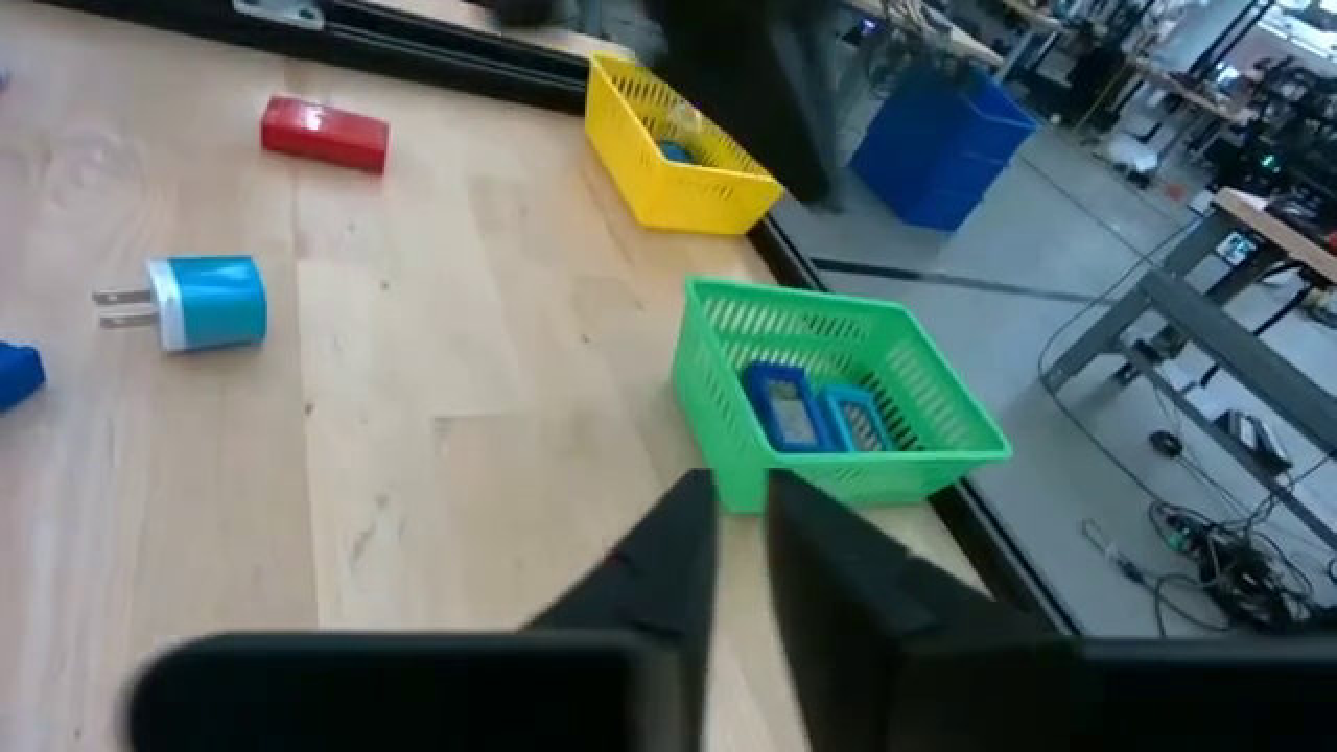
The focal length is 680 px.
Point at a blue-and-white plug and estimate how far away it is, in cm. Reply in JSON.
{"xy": [201, 299], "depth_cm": 24.6}
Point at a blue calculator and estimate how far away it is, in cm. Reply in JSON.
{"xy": [778, 387], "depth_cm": 36.5}
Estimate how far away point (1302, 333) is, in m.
3.187
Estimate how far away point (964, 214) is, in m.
3.069
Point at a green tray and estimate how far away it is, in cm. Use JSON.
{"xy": [857, 341], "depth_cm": 39.8}
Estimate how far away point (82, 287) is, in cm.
26.1
